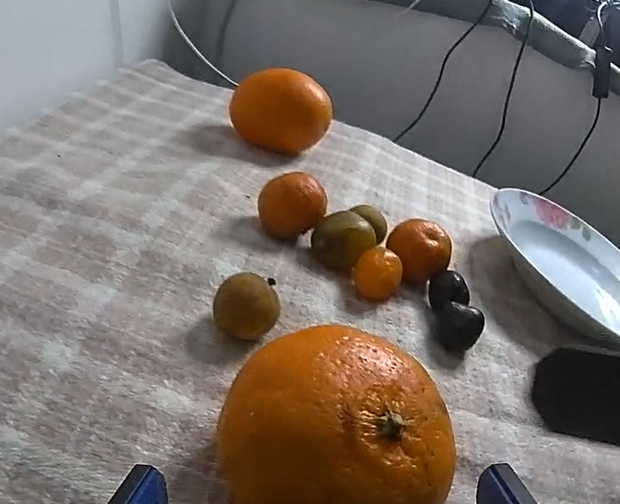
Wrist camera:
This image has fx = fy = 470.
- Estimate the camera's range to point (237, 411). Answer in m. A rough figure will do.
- 0.11 meters.
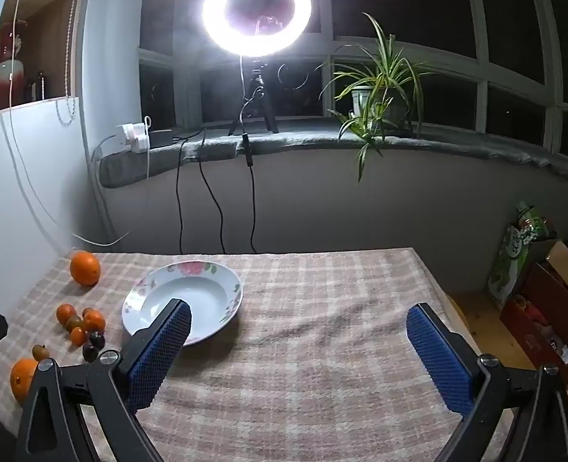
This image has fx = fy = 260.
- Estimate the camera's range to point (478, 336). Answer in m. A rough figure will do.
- 0.51 meters.
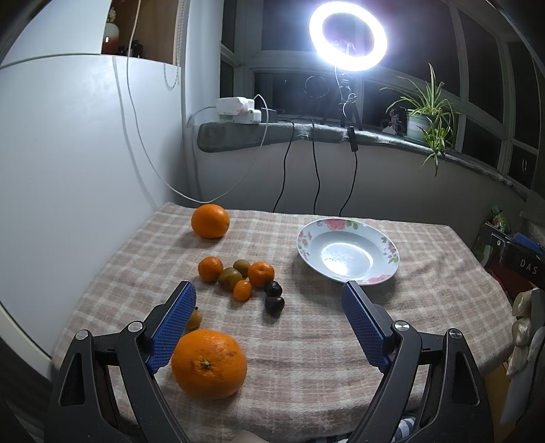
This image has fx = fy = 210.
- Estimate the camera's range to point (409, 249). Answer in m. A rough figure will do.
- 0.37 meters.
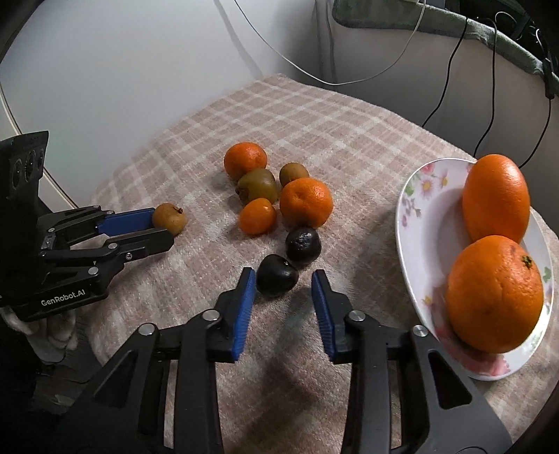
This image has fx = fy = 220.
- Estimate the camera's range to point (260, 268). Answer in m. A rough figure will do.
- 0.13 meters.
